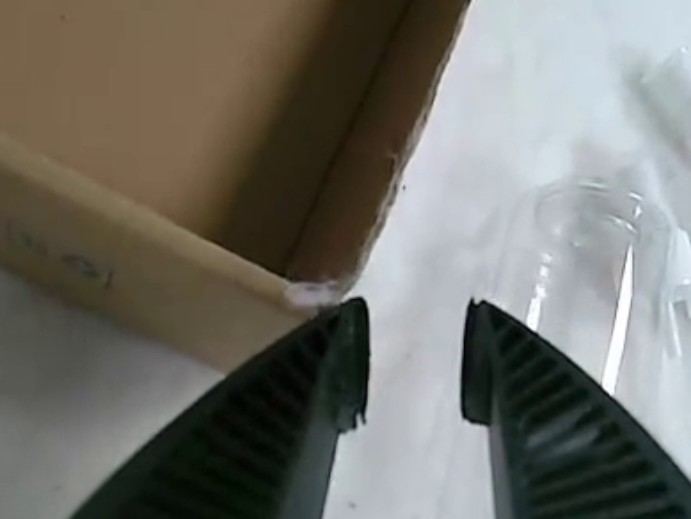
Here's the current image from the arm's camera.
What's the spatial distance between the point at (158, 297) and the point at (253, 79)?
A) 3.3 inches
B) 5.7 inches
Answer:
A
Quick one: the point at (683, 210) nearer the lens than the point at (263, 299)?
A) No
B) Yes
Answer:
A
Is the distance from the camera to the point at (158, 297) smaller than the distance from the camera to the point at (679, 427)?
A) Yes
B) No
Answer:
A
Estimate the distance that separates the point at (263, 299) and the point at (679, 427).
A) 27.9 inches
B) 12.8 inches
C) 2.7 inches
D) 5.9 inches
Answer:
D
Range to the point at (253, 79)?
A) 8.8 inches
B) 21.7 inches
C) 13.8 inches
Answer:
A
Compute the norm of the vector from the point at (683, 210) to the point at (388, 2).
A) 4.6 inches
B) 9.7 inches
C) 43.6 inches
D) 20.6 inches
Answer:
A
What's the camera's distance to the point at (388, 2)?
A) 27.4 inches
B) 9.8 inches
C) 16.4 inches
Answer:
B
